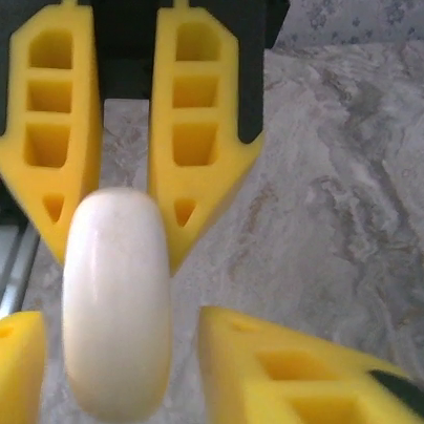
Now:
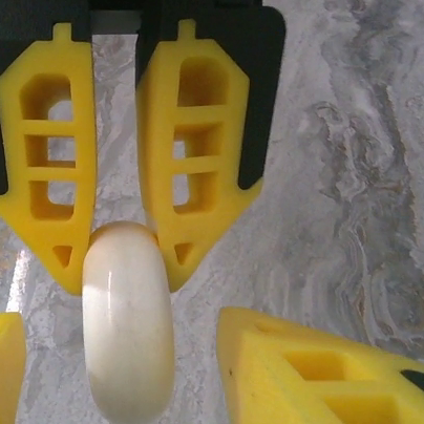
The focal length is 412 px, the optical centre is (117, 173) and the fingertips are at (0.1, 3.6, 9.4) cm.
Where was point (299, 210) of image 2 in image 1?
[317, 271]
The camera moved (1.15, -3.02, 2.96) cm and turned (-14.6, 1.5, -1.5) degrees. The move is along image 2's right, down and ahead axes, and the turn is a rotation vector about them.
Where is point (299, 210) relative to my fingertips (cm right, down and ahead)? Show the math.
In image 1: (317, 271)
Lens distortion: small
Corrected for the turn = (317, 271) rotated by (14.6, -1.5, 1.5) degrees = (297, 169)
Shift in y = 169 − 210 = -41 px
Pixels from centre = 169 − 173 = -4 px
Depth = (focal length × move down − pixels from centre × move ahead) / shift = (412 × (-3.02) − (-4) × 2.96) / (-41) = (-1244.24 − (-11.84)) / (-41) = -1232.4 / (-41) = 30.1 cm
Right of the camera = (x − centre x) × depth / focal length = (299 − 117) × 30.1 / 412 = 13.3 cm
Down from the camera = (y − centre y) × depth / focal length = (210 − 173) × 30.1 / 412 = 2.7 cm
From the fingertips = (right, down, depth) − fingertips = (13.3, 2.7, 30.1) − (0.1, 3.6, 9.4) = (13.2, -0.9, 20.7) cm
Between the fingers? no
